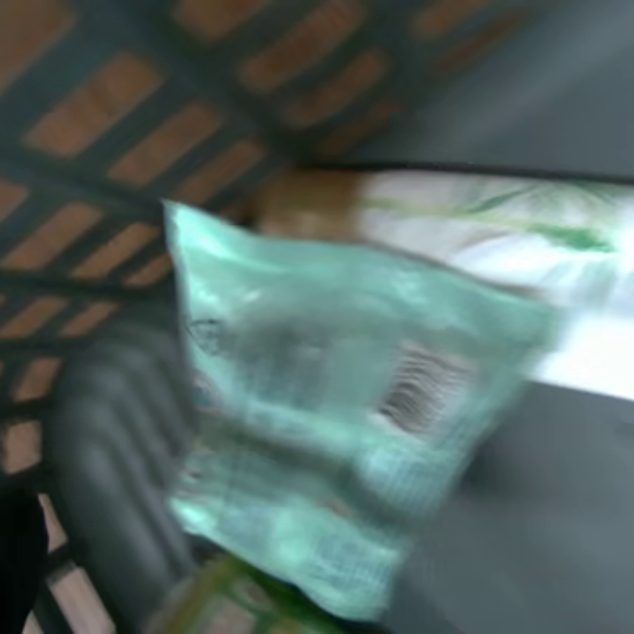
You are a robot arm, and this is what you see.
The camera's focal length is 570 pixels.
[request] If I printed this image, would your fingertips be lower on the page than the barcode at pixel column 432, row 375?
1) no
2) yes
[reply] 2)
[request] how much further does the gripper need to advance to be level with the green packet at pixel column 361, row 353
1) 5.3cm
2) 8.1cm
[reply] 1)
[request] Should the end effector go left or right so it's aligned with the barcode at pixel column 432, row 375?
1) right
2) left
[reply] 1)
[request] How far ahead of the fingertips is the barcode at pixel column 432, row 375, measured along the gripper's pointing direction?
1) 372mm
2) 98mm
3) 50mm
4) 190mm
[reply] 3)
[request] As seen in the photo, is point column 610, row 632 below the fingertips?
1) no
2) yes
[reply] 2)
